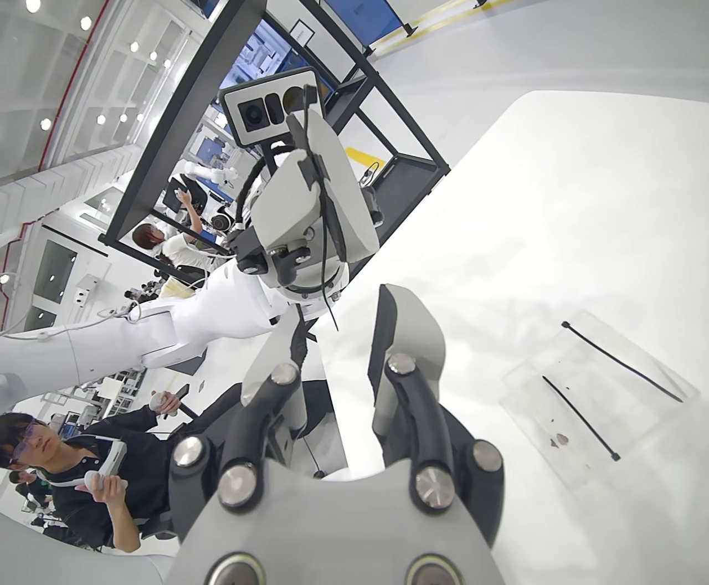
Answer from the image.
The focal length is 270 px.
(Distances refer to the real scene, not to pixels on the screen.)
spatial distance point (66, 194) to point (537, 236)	205.6 inches
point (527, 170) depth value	14.2 inches
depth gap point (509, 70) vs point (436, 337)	50.5 inches
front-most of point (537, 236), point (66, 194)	point (537, 236)
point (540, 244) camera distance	12.0 inches
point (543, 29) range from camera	52.1 inches
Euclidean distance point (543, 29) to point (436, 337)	86.8 inches
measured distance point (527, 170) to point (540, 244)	5.1 inches
